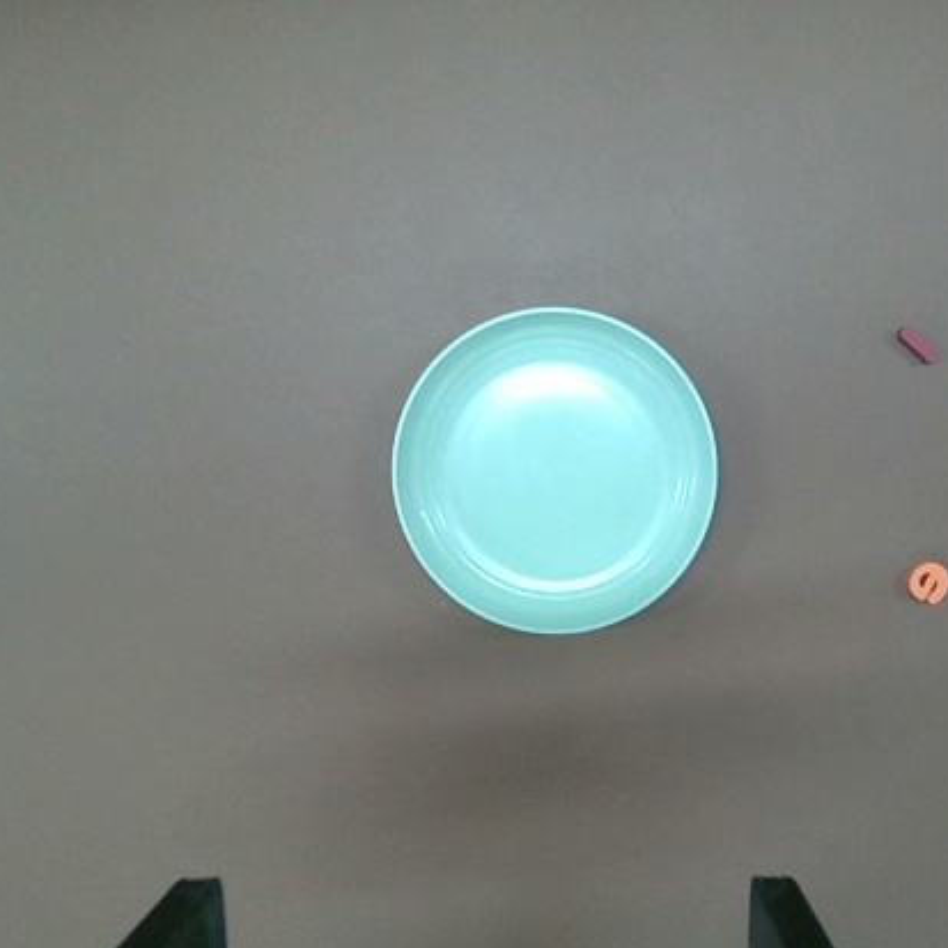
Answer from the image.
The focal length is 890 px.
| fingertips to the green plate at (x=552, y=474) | Right by 0.013 meters, then up by 0.082 meters, then forward by 0.402 meters |
